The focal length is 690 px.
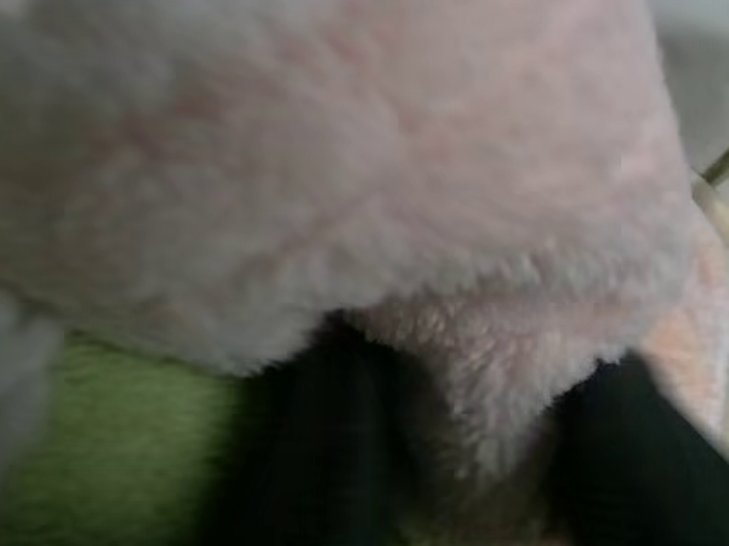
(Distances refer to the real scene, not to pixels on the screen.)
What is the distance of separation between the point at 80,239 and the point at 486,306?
38 millimetres

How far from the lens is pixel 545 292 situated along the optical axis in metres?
0.066

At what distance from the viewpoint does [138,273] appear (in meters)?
0.065

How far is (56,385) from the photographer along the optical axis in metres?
0.068

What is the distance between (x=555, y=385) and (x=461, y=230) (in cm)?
1.9

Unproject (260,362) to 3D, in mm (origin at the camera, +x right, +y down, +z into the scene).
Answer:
(-11, 9, 71)

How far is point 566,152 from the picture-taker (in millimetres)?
63

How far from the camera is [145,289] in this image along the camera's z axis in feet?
0.218

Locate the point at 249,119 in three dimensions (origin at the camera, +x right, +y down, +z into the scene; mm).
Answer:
(-9, -12, 55)

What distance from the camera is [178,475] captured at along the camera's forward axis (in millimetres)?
68

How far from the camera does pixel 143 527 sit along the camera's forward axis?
66 mm

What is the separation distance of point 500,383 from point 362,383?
0.044ft

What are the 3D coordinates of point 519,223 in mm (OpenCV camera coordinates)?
(14, -5, 63)

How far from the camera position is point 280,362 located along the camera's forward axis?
0.233 ft

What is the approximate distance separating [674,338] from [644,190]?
2.6 cm

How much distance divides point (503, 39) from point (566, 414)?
0.121 ft

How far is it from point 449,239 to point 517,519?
0.113 ft

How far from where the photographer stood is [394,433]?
0.234ft
